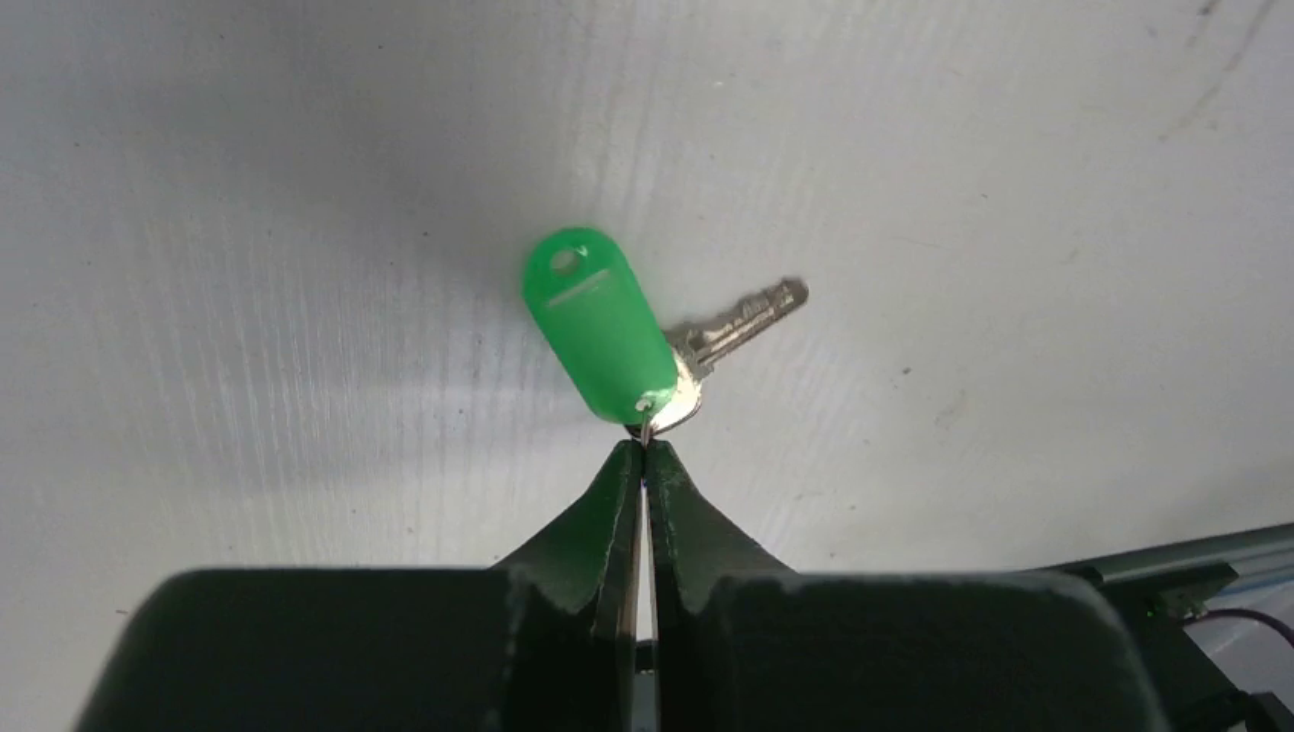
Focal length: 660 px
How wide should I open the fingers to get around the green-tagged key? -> 2.0 cm
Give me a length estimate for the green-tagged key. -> 4.1 cm
